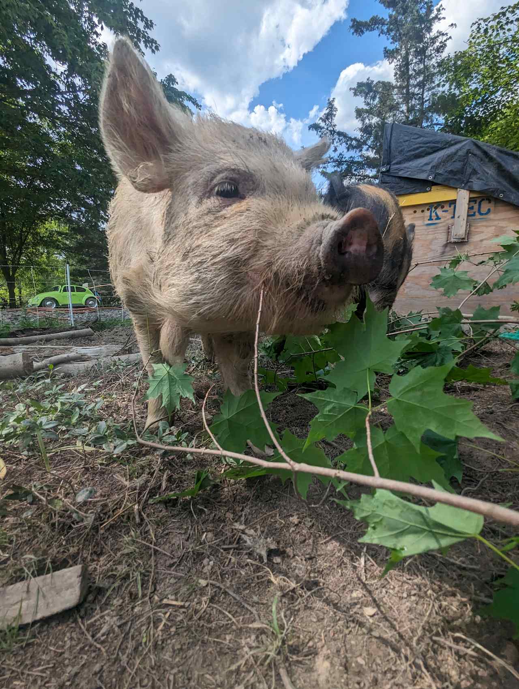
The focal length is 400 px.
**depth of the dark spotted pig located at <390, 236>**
819 millimeters.

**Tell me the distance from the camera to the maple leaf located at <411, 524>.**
257 millimeters.

